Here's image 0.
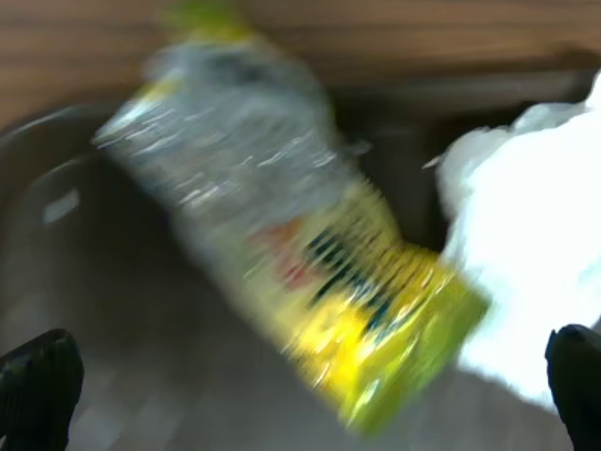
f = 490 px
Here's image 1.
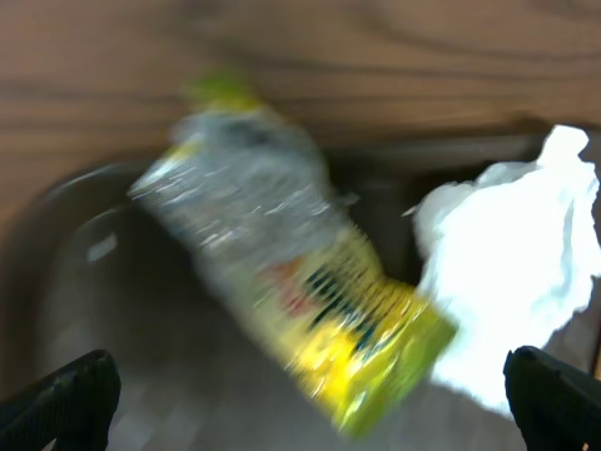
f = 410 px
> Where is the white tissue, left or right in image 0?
right
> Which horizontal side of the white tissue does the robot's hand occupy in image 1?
left
